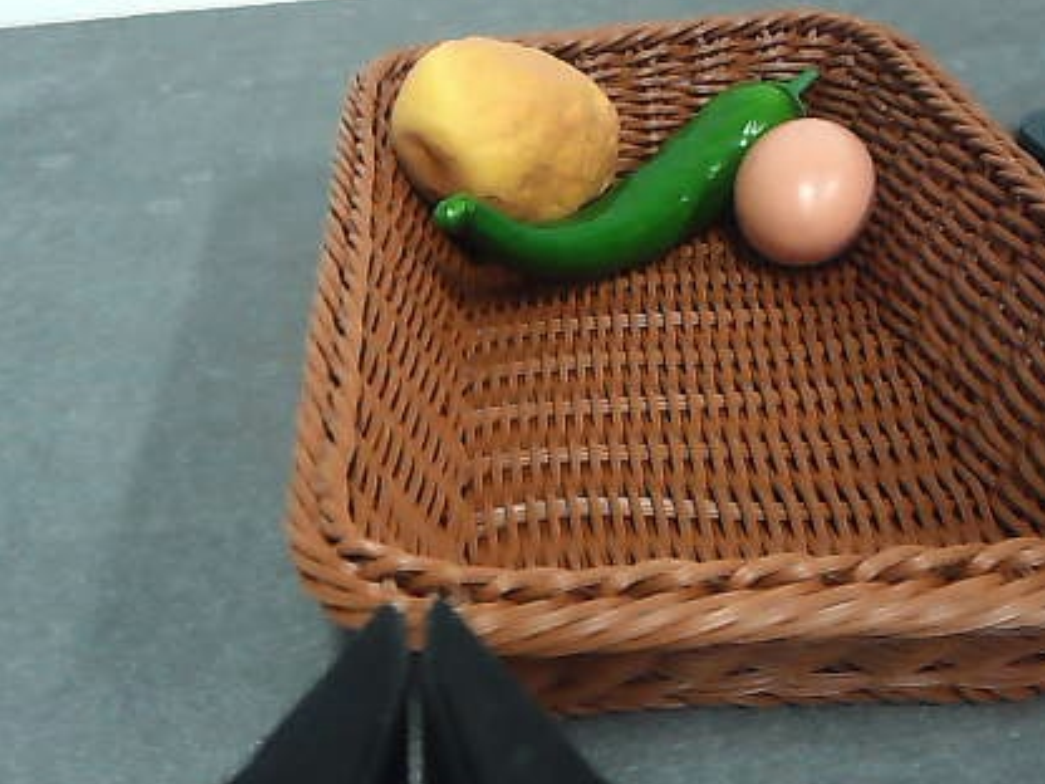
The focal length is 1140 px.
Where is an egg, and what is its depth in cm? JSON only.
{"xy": [807, 179], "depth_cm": 35.4}
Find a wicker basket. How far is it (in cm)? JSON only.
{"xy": [712, 473], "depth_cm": 30.2}
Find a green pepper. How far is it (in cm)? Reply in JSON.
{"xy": [679, 192], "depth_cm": 37.7}
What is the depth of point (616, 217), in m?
0.37
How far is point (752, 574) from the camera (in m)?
0.20
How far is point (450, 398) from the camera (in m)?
0.33
